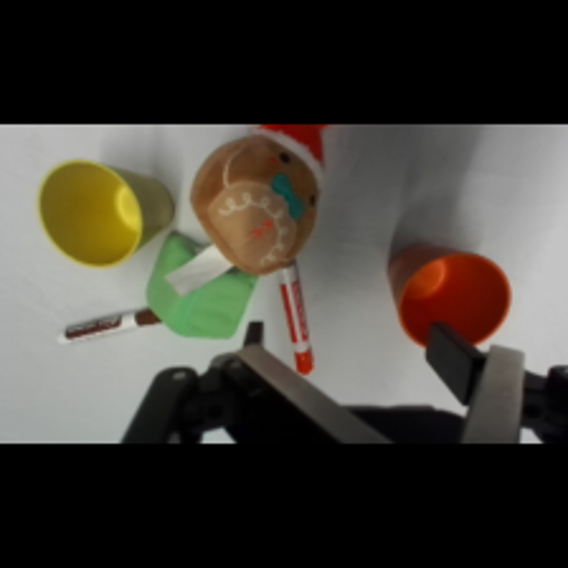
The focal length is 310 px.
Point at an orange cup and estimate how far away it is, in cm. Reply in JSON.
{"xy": [455, 297], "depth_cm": 27.4}
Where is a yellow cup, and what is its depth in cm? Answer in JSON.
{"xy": [100, 211], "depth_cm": 27.6}
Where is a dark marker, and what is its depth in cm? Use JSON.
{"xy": [107, 328], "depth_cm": 32.1}
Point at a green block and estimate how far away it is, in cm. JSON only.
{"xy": [199, 295], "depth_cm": 27.2}
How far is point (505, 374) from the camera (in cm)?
9.5
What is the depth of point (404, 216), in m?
0.28
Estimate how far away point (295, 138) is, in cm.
22.2
